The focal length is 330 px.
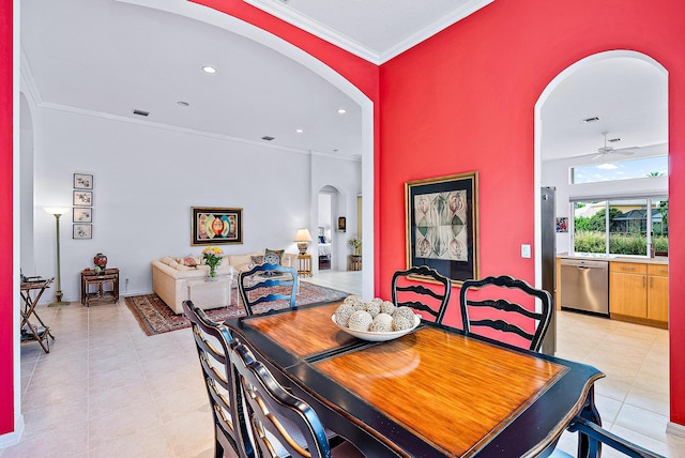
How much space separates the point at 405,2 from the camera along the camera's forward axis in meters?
2.89

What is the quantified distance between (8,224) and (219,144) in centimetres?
581

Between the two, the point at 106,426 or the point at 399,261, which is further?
the point at 399,261

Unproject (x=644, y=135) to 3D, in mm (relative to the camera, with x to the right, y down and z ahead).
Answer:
(5402, -1673, 5914)

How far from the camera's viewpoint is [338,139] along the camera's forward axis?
7.61 meters

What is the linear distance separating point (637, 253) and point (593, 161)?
2106mm

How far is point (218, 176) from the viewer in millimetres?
7480

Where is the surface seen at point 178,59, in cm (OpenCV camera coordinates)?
(-199, -205, 401)

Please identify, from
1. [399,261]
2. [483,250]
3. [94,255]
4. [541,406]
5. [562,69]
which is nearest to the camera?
[541,406]

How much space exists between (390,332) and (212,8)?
9.14 ft

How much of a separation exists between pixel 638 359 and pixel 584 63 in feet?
9.46

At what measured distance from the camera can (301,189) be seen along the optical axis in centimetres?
884

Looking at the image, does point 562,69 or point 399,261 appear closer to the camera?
point 562,69

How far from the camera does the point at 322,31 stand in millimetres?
3289

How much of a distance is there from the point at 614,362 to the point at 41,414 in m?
4.84

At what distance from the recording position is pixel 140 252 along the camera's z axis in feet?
21.5

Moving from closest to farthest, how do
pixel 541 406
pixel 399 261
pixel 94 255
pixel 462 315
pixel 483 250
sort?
pixel 541 406 < pixel 462 315 < pixel 483 250 < pixel 399 261 < pixel 94 255

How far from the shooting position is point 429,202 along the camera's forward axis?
131 inches

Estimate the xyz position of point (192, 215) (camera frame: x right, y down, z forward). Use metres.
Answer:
(-3.25, -0.29, 7.16)

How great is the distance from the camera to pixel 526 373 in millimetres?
1213

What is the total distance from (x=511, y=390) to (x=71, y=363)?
12.9ft

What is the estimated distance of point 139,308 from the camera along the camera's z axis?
5352 millimetres

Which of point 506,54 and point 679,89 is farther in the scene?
point 506,54
